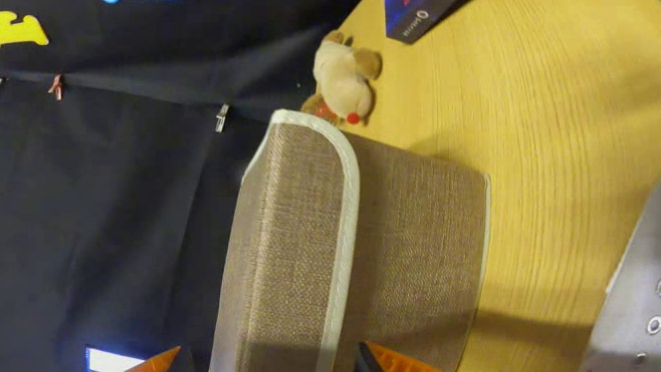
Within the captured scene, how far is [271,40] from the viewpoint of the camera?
0.85 m

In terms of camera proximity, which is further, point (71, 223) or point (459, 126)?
point (71, 223)

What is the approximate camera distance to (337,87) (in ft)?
1.62

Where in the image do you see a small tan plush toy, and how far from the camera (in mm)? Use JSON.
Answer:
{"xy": [344, 81], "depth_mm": 488}

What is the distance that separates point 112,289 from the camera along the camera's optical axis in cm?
88.7

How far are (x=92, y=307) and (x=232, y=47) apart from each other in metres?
1.11

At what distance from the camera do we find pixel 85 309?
83.0cm

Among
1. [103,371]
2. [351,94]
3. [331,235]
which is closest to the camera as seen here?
[331,235]

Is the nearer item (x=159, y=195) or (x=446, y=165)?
(x=446, y=165)

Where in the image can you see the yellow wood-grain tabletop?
(575,146)

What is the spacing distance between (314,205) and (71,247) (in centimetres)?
115.8

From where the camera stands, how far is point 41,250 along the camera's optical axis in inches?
32.43

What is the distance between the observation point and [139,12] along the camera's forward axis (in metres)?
0.67

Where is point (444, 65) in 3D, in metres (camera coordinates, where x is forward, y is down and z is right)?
(0.329, -0.155, 0.131)

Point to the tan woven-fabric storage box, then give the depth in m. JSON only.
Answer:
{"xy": [346, 285], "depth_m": 0.170}

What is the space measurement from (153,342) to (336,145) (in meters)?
1.12

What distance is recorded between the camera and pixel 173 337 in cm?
91.0

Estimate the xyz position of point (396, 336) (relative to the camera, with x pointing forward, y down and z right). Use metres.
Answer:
(0.192, 0.111, 0.048)

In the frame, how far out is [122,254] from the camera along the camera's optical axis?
930 millimetres

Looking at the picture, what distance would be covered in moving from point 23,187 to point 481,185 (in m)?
1.42
